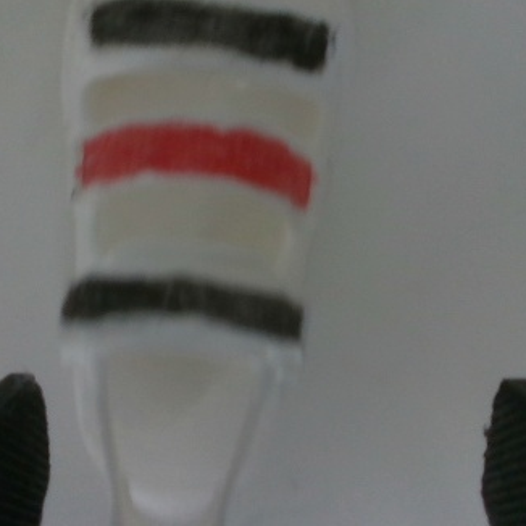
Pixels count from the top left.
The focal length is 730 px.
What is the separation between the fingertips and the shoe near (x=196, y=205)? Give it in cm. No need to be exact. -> 4
